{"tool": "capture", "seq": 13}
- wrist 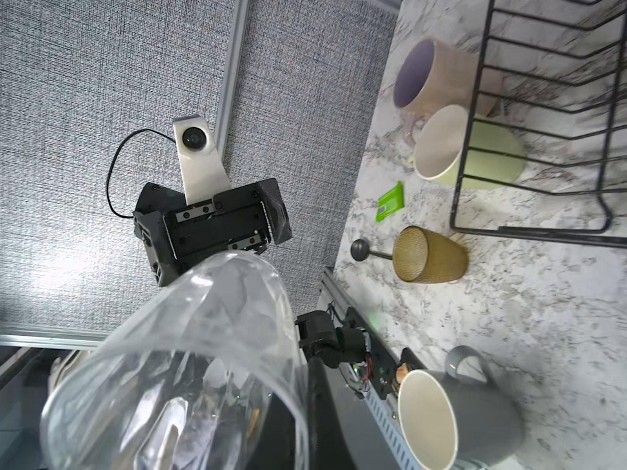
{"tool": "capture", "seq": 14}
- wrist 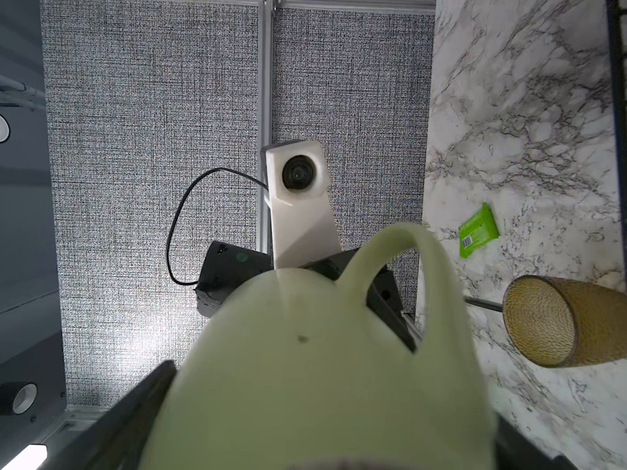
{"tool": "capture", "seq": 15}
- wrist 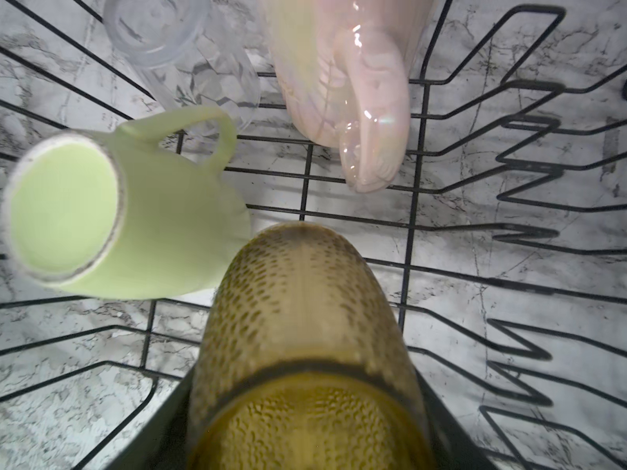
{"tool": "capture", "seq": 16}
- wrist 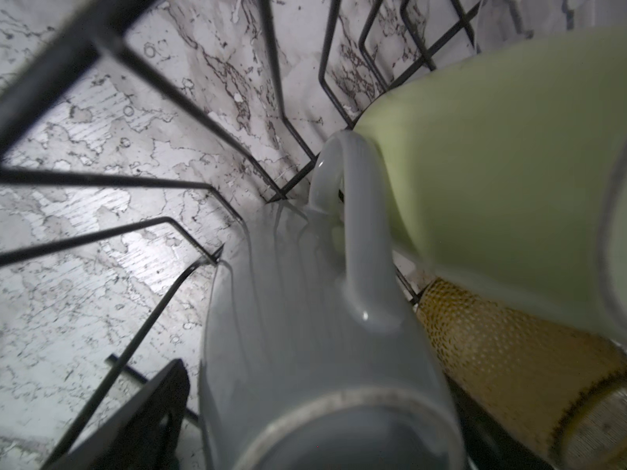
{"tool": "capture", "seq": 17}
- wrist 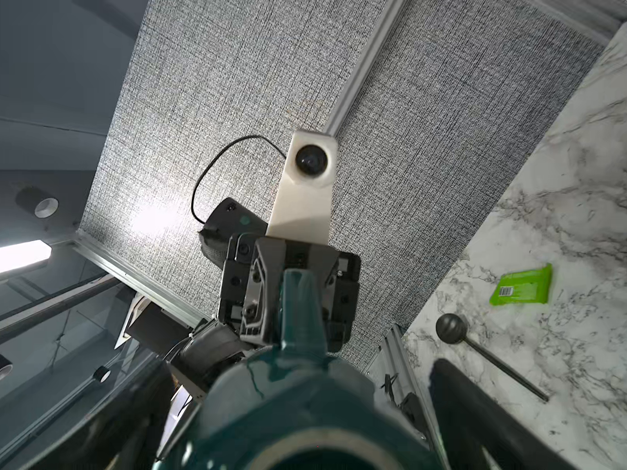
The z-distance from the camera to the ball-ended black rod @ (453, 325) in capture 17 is 19 inches.
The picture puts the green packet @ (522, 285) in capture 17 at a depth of 15 inches.
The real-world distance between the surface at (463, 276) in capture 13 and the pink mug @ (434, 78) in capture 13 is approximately 10 inches.
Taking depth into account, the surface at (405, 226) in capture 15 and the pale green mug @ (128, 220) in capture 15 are 7 inches apart.
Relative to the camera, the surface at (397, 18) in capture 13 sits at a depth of 26 inches.
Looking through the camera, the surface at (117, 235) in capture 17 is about 29 inches away.
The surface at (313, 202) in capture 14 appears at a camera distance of 7 inches.
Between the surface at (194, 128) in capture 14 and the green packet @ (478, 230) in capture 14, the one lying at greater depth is the surface at (194, 128) in capture 14.
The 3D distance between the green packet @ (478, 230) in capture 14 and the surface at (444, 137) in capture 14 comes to 8 inches.
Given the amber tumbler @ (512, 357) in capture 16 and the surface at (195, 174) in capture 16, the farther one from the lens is the surface at (195, 174) in capture 16.
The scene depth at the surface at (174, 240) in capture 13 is 10 inches.
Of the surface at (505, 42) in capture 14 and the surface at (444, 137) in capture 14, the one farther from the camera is the surface at (444, 137) in capture 14.
